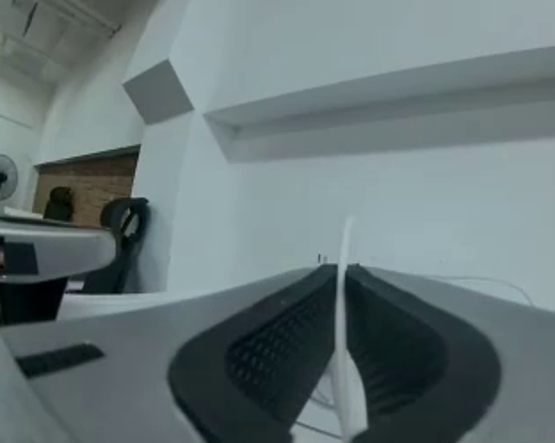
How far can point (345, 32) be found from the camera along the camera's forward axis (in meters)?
0.577

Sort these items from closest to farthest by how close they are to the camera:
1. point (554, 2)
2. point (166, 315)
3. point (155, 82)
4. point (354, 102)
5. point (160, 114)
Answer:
point (166, 315)
point (554, 2)
point (354, 102)
point (155, 82)
point (160, 114)

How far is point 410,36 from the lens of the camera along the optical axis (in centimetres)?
46.7

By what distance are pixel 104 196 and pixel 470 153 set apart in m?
2.281

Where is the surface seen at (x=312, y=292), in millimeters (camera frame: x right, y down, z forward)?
(12, 26, 102)

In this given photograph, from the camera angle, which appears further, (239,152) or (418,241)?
(239,152)

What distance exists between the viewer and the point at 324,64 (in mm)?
614

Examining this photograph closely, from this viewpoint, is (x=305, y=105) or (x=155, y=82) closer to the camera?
(x=305, y=105)

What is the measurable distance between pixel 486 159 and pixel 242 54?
84.9 centimetres

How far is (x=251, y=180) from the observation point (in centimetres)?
97.4

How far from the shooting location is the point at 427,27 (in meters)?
0.438

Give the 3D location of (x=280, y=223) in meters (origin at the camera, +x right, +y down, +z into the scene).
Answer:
(0.008, 0.006, 0.882)

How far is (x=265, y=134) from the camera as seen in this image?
946mm

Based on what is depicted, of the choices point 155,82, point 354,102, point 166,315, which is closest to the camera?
point 166,315

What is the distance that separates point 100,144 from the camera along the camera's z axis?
1765mm

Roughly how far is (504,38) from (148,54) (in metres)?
1.217

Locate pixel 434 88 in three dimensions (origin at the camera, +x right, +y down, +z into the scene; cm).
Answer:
(39.3, -32.2, 53.7)

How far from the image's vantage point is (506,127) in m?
0.469

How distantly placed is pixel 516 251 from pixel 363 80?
1.813 feet

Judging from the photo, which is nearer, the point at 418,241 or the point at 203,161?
the point at 418,241

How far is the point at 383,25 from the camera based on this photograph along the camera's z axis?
20.06 inches

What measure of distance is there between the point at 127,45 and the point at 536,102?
2.759 metres

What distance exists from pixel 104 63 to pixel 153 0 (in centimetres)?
89.5
